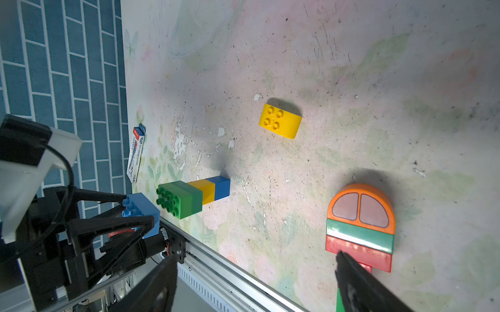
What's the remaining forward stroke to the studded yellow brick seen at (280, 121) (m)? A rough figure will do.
~0.18 m.
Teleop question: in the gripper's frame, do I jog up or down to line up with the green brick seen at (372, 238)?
Down.
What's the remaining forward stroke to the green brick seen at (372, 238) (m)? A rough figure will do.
~0.07 m.
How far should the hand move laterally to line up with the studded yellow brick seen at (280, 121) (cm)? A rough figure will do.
Right by 4 cm.
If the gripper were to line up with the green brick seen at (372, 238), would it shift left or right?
Right.
